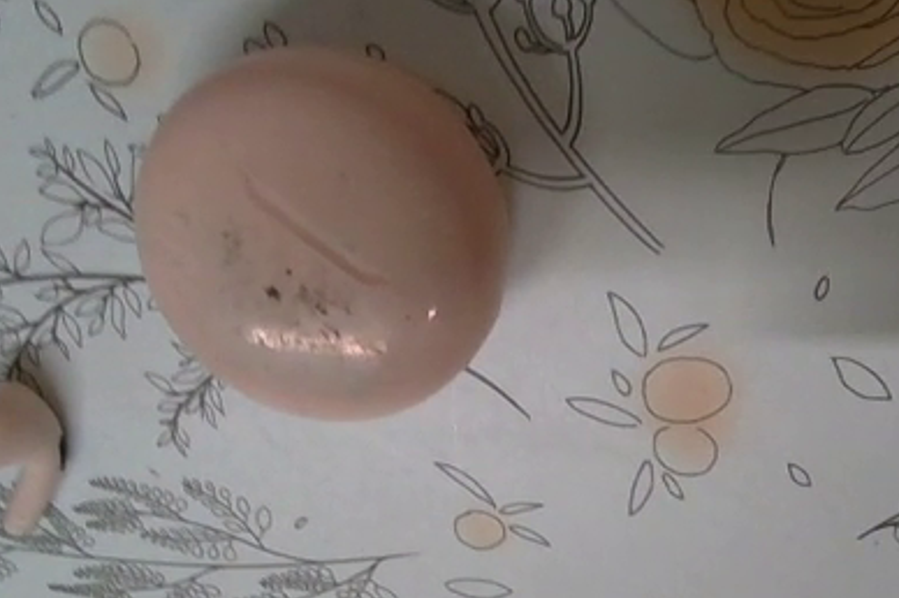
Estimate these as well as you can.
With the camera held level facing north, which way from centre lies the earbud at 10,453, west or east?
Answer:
west
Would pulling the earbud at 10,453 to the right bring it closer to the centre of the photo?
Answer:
yes
